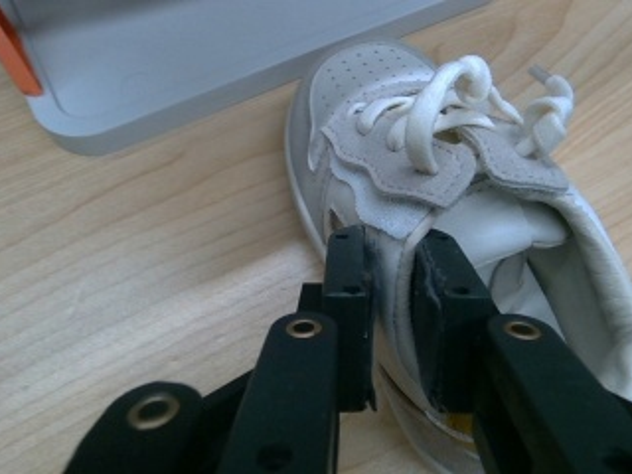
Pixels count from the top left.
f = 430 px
I want to know how far the point at [263, 119] is from the camera. Answer: 191 millimeters from the camera.
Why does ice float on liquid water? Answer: Ice floats because it is less dense than liquid water.
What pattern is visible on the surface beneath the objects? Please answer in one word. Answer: Woodgrain
How far does the camera sit from the white sneaker @ [478, 228]? Answer: It's roughly 96 millimeters from the lens.
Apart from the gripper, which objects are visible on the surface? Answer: A pale lace-up shoe and a grey tray-like object with an orange part
Is the point at [232, 291] nearer than 400 millimeters to the camera or not? Yes or no? Answer: Yes
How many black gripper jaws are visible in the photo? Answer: Two gripper jaws
